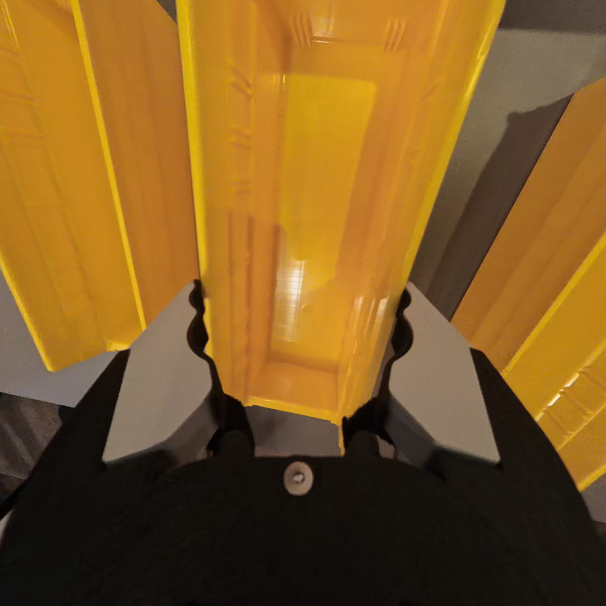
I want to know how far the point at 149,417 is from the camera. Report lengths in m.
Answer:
Somewhere near 0.064 meters.
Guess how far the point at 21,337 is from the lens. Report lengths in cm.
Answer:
Its depth is about 36.3 centimeters.
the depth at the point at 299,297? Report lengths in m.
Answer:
It's roughly 0.245 meters from the lens.
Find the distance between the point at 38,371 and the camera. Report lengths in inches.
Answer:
About 15.4 inches.
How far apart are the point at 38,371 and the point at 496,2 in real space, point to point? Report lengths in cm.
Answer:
Around 59.5 centimeters.
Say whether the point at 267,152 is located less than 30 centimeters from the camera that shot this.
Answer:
Yes
